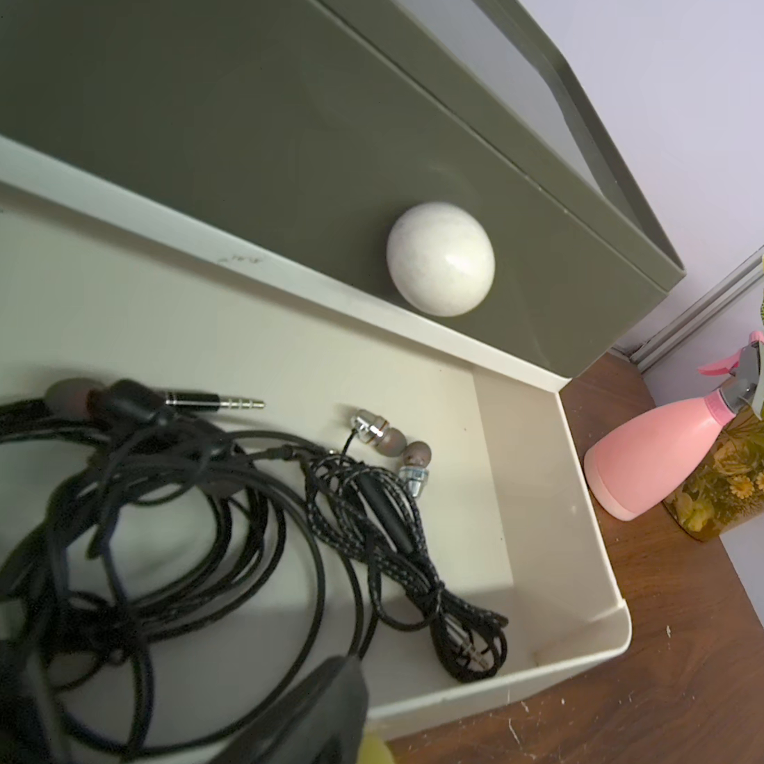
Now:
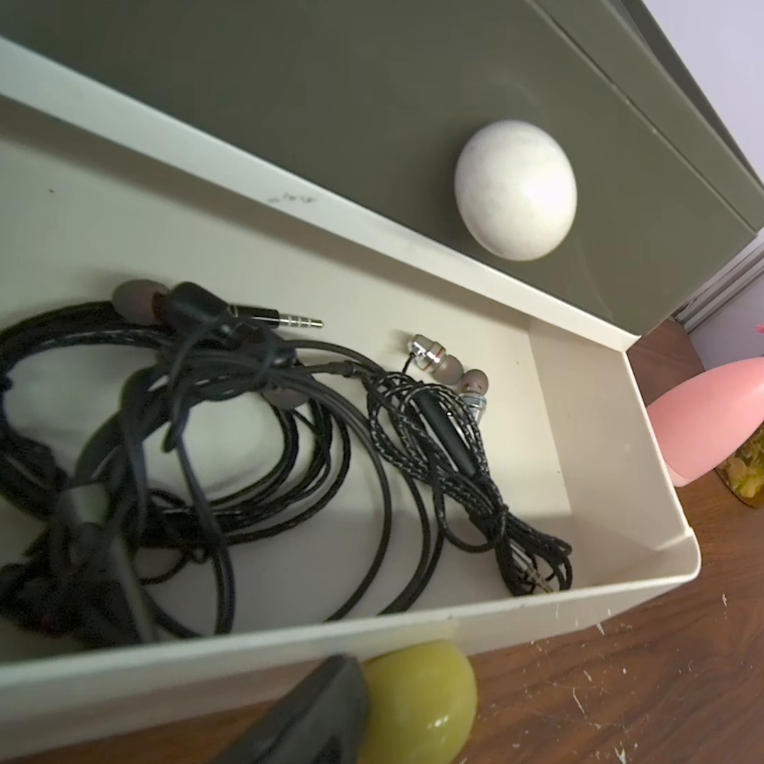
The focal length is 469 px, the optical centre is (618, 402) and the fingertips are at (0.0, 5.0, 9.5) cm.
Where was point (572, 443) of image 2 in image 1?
[513, 503]
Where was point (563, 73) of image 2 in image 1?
[480, 167]
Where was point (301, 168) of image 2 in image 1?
[248, 234]
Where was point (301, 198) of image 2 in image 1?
[248, 259]
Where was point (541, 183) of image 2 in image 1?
[461, 255]
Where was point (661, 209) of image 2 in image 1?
[578, 272]
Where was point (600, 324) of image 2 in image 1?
[534, 369]
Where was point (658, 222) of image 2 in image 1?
[577, 282]
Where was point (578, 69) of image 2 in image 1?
[493, 164]
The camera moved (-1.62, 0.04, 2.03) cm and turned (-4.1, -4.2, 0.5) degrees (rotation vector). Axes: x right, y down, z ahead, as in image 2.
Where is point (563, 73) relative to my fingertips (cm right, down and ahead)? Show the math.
Match in image 1: (480, 167)
Lens distortion: small
Corrected for the turn = (480, 167) rotated by (4.1, 4.2, -0.5) degrees = (510, 130)
Parallax in y = 130 - 73 = 57 px
Pixels from centre = 130 - 402 = -272 px
Depth = (focal length * move down - pixels from centre * move ahead) / parallax = (469 * 0.04 - (-272) * 2.03) / 57 = (18.76 - (-552.16)) / 57 = 570.92 / 57 = 10.0 cm
Right of the camera: about -1.2 cm
Down from the camera: about -6.6 cm
Offset = (right, down, depth) - fingertips = (-1.2, -6.6, 10.0) - (0.0, 5.0, 9.5) = (-1.2, -11.6, 0.5) cm
Would closing now pinch that exact spot? no
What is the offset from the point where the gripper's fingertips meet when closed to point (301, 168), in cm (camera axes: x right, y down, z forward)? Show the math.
Match in image 1: (248, 234)
Lens distortion: small
Corrected for the turn = (248, 234) rotated by (4.1, 4.2, -0.5) degrees = (290, 208)
Parallax in y = 208 - 168 = 40 px
Pixels from centre = 208 - 402 = -194 px
Depth = (focal length * move down - pixels from centre * move ahead) / parallax = (469 * 0.04 - (-194) * 2.03) / 40 = (18.76 - (-393.82)) / 40 = 412.58 / 40 = 10.3 cm
Right of the camera: about -7.0 cm
Down from the camera: about -4.8 cm
Offset = (right, down, depth) - fingertips = (-7.0, -4.8, 10.3) - (0.0, 5.0, 9.5) = (-7.0, -9.8, 0.8) cm
Would closing now pinch that exact spot? no
